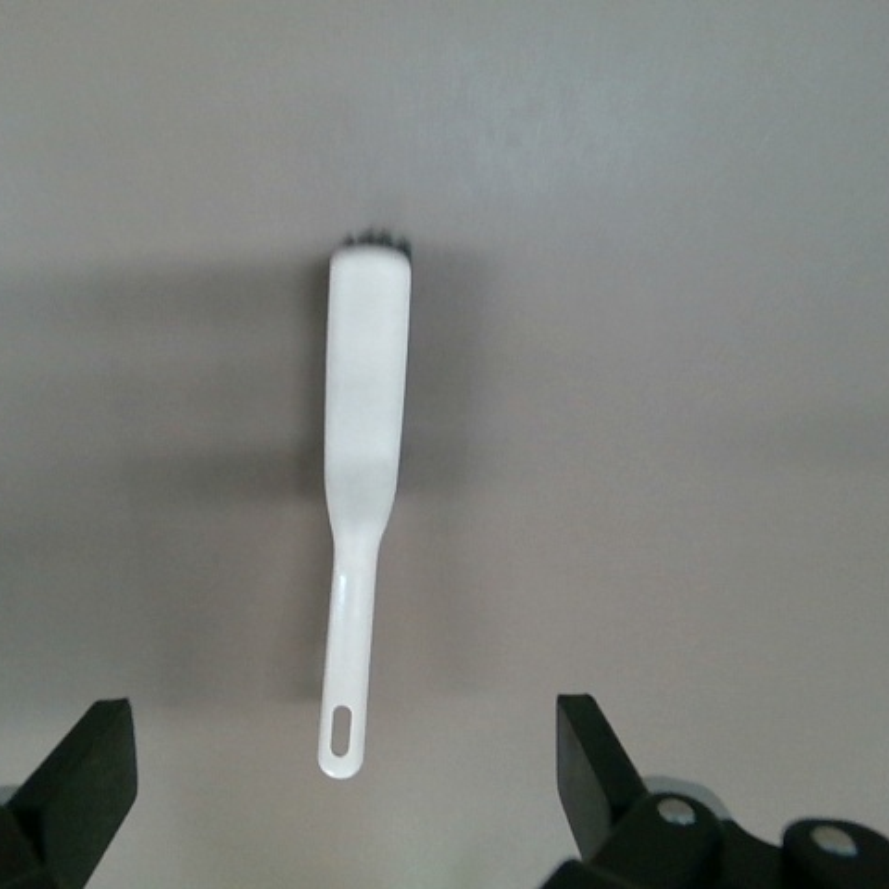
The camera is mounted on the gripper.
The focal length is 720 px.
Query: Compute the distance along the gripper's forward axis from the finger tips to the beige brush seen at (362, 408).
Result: The approach-axis offset between the TCP and the beige brush seen at (362, 408) is 0.207 m.
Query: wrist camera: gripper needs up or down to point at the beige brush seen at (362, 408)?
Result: From the wrist cam's viewpoint, getting the tool on the beige brush seen at (362, 408) means going up.
